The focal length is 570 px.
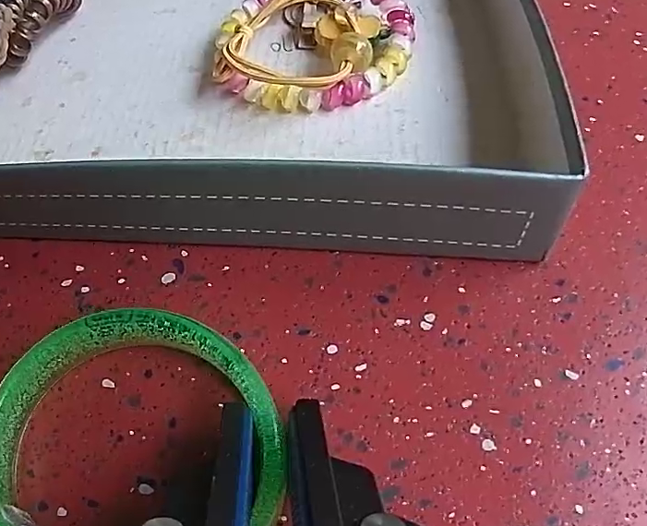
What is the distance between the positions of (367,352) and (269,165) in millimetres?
52

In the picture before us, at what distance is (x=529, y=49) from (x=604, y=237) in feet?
0.20

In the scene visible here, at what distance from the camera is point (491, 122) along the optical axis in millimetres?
175

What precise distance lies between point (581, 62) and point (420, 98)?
78mm

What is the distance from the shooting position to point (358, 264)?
0.15 metres

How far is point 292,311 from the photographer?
14.6 centimetres

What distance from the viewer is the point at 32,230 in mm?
153

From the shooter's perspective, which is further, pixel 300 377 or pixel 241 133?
pixel 241 133

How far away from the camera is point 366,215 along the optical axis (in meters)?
0.14

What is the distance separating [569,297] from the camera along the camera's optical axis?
0.15 metres

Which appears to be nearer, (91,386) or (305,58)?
(91,386)

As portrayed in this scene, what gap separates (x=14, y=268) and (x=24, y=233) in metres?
0.01

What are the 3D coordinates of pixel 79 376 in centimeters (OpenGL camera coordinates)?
(-6.3, -3.0, -13.7)

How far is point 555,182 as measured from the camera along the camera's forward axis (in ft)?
0.40

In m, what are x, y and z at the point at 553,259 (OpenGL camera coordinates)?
(0.065, 0.001, -0.152)

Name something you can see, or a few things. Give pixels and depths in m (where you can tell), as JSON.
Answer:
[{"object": "pink-and-yellow spiral tie", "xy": [326, 82]}, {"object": "green bangle", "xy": [113, 336]}, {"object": "grey stitched tray", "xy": [150, 207], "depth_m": 0.140}]

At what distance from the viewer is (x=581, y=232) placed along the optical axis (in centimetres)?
15.7
